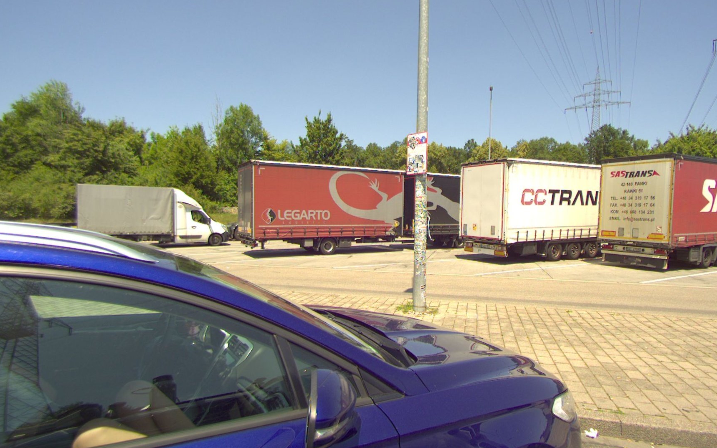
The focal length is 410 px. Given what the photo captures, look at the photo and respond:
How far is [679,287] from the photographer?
1038 cm

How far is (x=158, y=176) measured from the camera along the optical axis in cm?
3717

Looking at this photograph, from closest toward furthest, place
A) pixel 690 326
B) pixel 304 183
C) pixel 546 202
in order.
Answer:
pixel 690 326 < pixel 546 202 < pixel 304 183

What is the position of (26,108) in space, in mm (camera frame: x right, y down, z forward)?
(-34976, -11626, 44220)

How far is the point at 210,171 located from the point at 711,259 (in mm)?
35571

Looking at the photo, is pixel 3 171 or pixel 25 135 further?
pixel 25 135

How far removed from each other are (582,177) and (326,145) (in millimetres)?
29630

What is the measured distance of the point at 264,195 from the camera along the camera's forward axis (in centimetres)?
1764

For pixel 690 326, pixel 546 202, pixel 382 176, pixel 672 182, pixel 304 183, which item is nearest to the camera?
pixel 690 326

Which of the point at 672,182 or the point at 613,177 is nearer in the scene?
the point at 672,182

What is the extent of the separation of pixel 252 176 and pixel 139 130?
113 feet

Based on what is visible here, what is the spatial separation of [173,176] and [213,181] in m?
3.27

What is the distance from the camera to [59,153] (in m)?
36.6

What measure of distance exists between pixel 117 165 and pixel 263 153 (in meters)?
13.3

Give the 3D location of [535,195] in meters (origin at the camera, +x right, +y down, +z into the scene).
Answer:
(7.17, -1.11, 16.58)

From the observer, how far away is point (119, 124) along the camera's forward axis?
37.9 metres

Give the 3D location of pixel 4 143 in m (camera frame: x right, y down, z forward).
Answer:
(-33.03, -7.21, 39.15)

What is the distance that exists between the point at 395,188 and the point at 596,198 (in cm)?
895

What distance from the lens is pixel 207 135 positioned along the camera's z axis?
44.6m

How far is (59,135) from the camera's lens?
42570 millimetres

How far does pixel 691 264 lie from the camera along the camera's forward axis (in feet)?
50.4

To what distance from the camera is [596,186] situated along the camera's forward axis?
15.9 m

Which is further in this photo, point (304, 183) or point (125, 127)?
point (125, 127)
